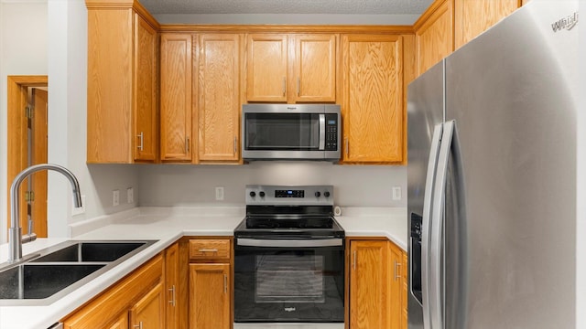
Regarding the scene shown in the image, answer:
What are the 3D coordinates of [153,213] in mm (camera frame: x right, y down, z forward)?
(-1160, 407, 2902)

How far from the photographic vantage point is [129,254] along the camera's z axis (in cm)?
161

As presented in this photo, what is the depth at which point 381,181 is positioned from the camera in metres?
2.92

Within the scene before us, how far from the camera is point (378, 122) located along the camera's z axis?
259 centimetres

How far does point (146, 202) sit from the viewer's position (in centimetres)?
293

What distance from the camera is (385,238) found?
87.4 inches

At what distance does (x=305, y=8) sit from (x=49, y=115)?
195cm

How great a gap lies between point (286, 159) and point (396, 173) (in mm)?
1004

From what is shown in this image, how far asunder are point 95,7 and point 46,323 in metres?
1.94

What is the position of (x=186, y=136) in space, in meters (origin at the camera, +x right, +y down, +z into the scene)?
(-0.79, -0.21, 2.58)

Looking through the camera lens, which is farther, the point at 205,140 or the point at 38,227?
the point at 38,227

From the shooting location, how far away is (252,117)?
2.51m

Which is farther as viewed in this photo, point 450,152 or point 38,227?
point 38,227

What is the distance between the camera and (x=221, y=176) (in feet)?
9.61

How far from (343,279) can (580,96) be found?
1.89m

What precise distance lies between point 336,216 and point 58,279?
1.91 m

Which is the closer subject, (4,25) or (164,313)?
(164,313)

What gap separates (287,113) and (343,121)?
42 centimetres

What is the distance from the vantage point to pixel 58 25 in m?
1.98

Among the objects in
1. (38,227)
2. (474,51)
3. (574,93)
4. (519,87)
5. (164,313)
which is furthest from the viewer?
(38,227)

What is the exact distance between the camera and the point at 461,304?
834 mm

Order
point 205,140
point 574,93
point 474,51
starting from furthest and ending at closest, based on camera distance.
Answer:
point 205,140, point 474,51, point 574,93

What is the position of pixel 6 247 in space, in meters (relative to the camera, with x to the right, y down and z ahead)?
(-1.40, 0.41, 1.71)
